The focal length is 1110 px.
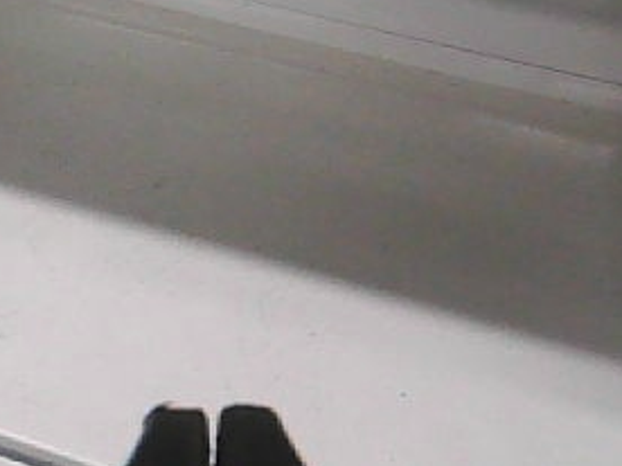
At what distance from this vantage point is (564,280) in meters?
0.536

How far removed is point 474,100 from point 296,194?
0.468 feet

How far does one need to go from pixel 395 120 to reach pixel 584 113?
0.362 ft

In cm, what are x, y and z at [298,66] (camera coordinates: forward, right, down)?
(65.9, -0.7, -9.9)

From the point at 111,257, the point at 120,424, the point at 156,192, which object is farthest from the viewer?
the point at 156,192

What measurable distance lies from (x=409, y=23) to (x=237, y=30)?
0.346ft

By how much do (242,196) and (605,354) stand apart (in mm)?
185

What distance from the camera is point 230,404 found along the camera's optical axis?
449 millimetres

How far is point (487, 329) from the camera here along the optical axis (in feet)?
1.649

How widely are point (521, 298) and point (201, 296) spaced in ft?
0.482

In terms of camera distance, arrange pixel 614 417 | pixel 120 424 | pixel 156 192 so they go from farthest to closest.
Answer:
pixel 156 192 → pixel 614 417 → pixel 120 424

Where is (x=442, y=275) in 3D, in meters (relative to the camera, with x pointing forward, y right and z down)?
(0.528, 0.061, 0.020)

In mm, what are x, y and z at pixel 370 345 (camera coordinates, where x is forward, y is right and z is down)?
(487, 26, 49)

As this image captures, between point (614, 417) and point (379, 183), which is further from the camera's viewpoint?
point (379, 183)

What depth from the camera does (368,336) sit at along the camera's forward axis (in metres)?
0.490

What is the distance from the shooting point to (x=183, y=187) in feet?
1.834

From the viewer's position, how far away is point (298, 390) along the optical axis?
0.461 meters

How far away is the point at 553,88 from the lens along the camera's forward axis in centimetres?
65.0

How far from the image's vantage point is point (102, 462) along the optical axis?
1.381ft

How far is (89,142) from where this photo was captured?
1.904 ft

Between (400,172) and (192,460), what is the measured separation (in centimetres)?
49.3

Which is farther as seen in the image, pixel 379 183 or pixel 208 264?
pixel 379 183
